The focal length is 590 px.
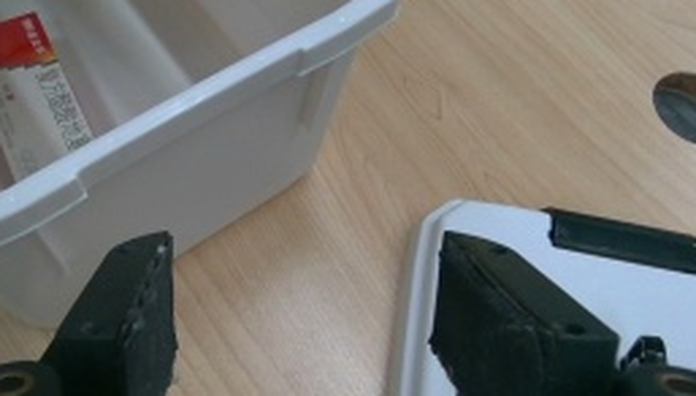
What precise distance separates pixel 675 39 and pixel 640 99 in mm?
56

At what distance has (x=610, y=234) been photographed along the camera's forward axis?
28.6cm

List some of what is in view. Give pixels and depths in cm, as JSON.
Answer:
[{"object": "red-and-white packet", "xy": [28, 88], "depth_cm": 26.0}]

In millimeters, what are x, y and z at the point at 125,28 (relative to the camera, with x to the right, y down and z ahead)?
(-122, -94, 317)

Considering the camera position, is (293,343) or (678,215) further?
(678,215)

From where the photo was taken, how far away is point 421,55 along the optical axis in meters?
0.351

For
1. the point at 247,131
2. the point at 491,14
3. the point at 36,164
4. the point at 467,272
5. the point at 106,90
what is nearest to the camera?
the point at 467,272

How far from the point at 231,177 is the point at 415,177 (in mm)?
116

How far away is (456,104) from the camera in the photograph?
0.339 metres

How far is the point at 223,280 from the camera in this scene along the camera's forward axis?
0.873ft

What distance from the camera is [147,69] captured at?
1.009 feet

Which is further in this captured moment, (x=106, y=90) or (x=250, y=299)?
(x=106, y=90)

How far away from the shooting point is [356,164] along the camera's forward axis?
12.16 inches

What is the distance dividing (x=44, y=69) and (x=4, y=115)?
30mm

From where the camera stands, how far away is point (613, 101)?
36.3 centimetres

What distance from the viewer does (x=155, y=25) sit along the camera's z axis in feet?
1.053

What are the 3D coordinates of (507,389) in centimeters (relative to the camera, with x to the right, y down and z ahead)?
(2.1, 2.6, 8.1)

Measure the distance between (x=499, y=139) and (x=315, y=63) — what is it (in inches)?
7.07
